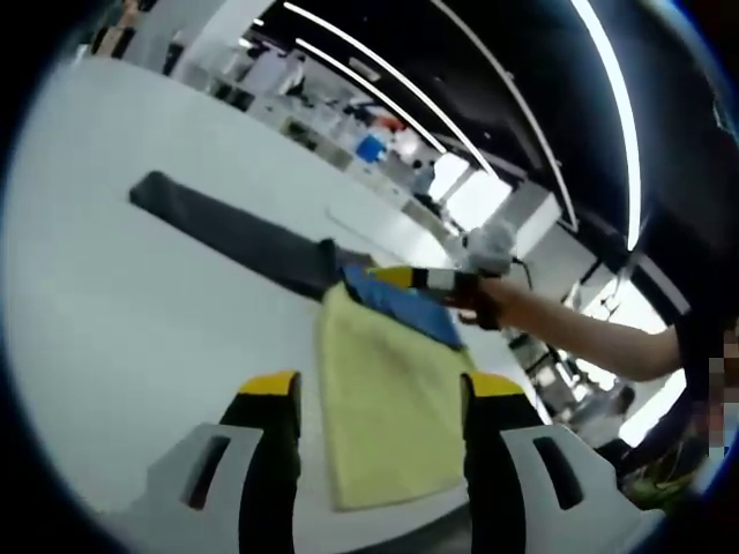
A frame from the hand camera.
* **farther from lens, the long dark grey sleeve at <231, 231> or the spot at <318, 191>:** the spot at <318, 191>
* **the spot at <191, 135> range from camera:** 13.9in
* **measured distance the long dark grey sleeve at <231, 231> to the spot at <330, 441>:** 10.5in
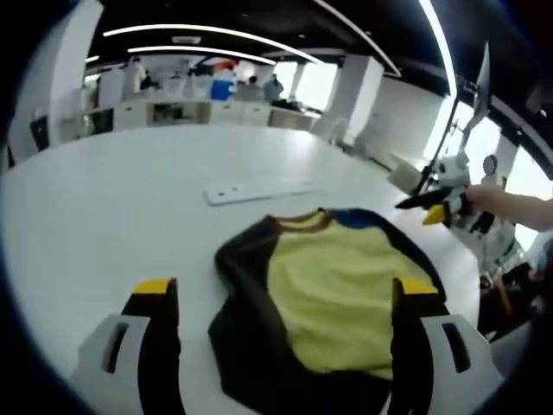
* **farther from lens, the flat white strip at <259, 188> or the garment at <333, 290>:** the flat white strip
* **the spot at <362, 263> range from camera:** 10.5in
* **measured distance the garment at <333, 290> to the flat white strip at <259, 188>:** 10.0in
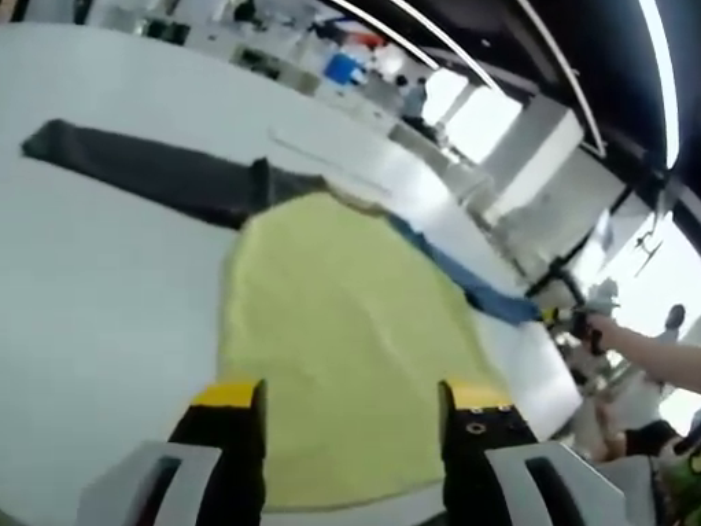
* **farther from lens, the dark grey sleeve at <147, 173> or the spot at <360, 227>:** the spot at <360, 227>
* **the spot at <177, 62> range from camera:** 21.5in
* **measured distance the spot at <537, 379> to the dark grey sleeve at <147, 173>:** 25.9in
